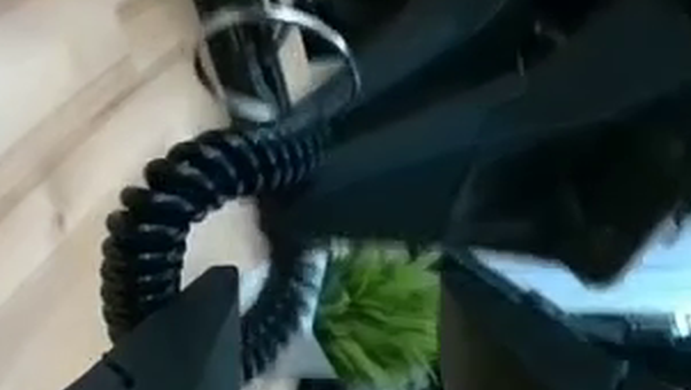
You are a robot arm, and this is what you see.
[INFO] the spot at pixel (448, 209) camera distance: 5 inches
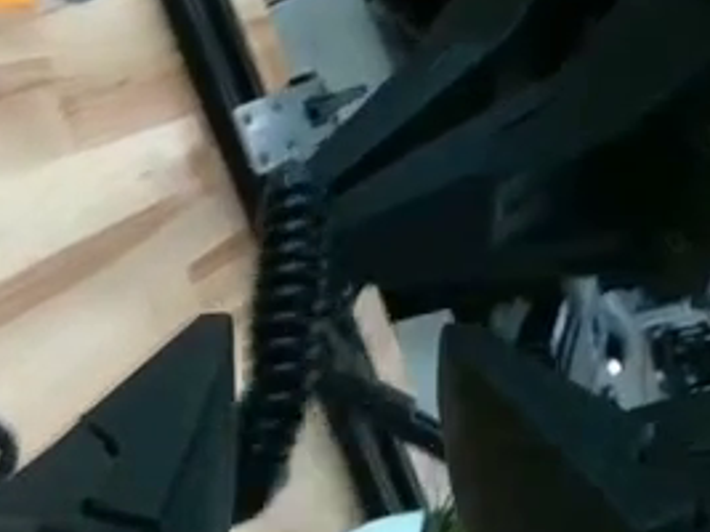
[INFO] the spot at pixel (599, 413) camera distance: 3 inches
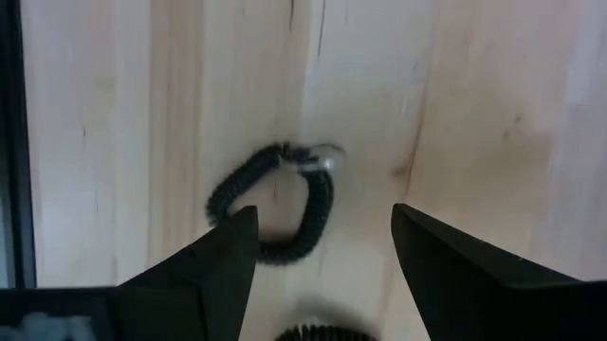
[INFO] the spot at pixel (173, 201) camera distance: 6 inches
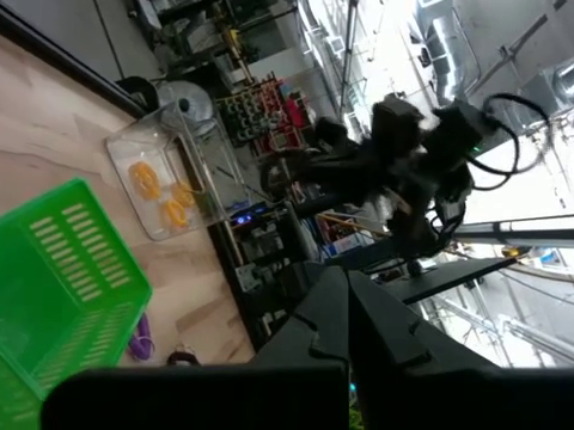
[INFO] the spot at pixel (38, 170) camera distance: 16 inches
